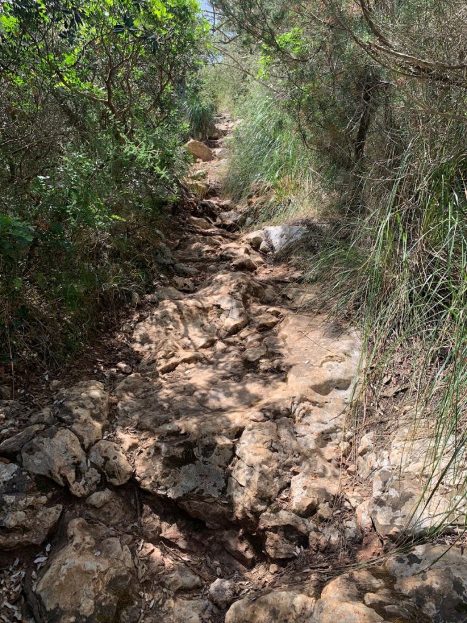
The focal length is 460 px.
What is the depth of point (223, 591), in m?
2.037
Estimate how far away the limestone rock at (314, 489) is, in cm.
231.6
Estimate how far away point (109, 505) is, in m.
2.270
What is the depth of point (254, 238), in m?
4.984
